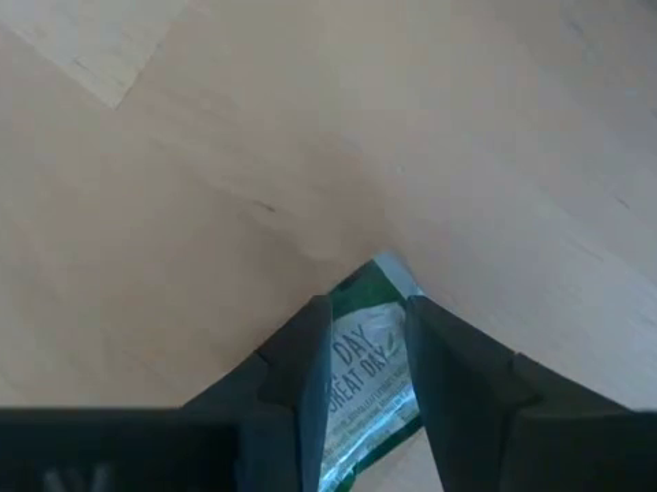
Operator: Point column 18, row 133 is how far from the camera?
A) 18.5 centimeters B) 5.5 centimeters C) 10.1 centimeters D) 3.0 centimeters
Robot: C
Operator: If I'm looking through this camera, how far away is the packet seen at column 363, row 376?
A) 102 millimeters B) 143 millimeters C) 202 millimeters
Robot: A
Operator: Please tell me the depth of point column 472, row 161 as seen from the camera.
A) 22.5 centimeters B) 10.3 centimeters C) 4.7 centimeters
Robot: B
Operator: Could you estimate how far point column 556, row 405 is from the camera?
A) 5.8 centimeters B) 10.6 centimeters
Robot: A
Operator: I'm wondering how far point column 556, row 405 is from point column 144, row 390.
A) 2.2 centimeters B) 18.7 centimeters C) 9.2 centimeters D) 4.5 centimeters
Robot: C
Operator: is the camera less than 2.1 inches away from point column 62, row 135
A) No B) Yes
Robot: A
